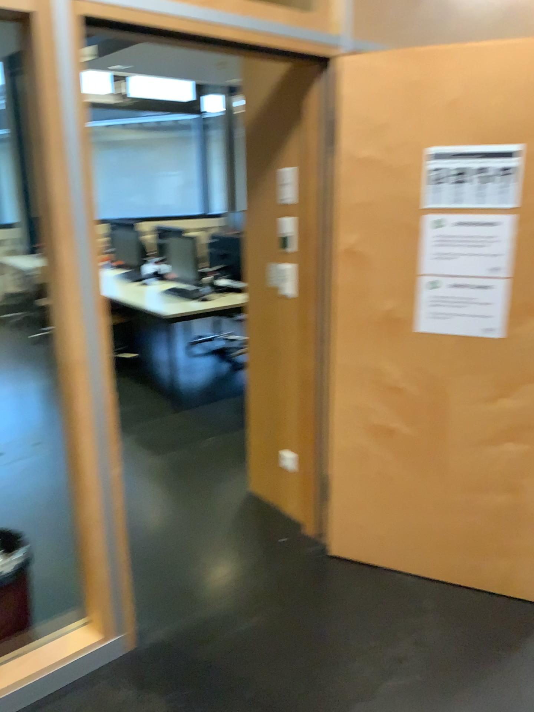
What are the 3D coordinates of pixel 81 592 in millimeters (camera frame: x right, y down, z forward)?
(-622, 820, 1988)

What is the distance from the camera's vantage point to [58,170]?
1.62 meters

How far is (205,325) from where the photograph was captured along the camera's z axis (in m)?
4.60

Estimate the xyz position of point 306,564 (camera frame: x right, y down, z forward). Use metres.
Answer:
(0.17, 0.93, 2.54)

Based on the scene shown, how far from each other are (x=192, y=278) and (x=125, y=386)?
1050mm

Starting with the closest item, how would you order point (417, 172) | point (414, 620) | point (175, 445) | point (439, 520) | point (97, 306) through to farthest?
point (97, 306) → point (417, 172) → point (414, 620) → point (439, 520) → point (175, 445)

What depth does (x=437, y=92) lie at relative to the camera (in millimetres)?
1977

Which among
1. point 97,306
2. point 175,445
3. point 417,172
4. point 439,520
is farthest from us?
point 175,445

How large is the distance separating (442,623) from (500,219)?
4.84 feet

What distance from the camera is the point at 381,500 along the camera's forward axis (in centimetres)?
244

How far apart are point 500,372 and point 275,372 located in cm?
101

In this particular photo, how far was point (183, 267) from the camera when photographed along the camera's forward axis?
4523 millimetres

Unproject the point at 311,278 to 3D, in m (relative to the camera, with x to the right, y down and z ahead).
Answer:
(0.18, -0.28, 2.38)

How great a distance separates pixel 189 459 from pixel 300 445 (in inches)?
42.9

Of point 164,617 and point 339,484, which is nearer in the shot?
point 164,617

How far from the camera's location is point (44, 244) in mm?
1679

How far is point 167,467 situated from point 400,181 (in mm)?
2121

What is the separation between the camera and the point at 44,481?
3191 millimetres

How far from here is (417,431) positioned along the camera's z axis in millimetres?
2307

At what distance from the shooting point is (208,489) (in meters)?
3.18

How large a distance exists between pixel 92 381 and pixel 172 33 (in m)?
1.10

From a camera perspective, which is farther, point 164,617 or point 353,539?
point 353,539

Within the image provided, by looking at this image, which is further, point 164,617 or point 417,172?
point 164,617
